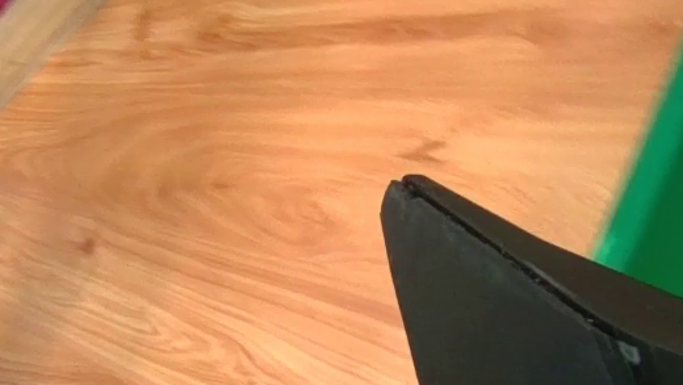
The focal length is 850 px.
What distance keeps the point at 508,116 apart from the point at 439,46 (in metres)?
0.06

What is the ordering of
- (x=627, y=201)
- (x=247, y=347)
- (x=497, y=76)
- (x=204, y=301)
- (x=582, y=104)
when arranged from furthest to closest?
(x=204, y=301) > (x=247, y=347) > (x=497, y=76) > (x=582, y=104) > (x=627, y=201)

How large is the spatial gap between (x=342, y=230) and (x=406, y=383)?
80 millimetres

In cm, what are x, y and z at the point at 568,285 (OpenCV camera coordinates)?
(2.3, 0.9, 9.9)

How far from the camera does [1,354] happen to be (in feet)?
1.95

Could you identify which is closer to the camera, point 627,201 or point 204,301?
point 627,201

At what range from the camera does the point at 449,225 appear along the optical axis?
4.81 inches

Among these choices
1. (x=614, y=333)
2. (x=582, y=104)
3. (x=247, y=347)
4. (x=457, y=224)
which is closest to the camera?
(x=614, y=333)

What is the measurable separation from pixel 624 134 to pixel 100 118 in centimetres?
37.5

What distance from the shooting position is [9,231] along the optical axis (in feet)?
2.10

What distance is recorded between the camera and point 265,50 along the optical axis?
1.665 ft

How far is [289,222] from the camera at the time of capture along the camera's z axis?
0.45m

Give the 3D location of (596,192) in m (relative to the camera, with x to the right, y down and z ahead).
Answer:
(0.095, -0.002, 0.359)

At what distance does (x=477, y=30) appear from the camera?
416mm

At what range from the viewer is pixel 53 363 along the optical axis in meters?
0.55

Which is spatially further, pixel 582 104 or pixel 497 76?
pixel 497 76

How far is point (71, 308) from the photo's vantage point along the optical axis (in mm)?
556

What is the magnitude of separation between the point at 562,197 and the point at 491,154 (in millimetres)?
38

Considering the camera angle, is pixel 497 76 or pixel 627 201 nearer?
pixel 627 201

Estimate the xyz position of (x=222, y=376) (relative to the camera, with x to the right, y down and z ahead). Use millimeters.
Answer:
(-63, 95, 453)

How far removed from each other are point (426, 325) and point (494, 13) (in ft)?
0.99

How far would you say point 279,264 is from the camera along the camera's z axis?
17.77 inches

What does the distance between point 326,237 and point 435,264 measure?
0.31m
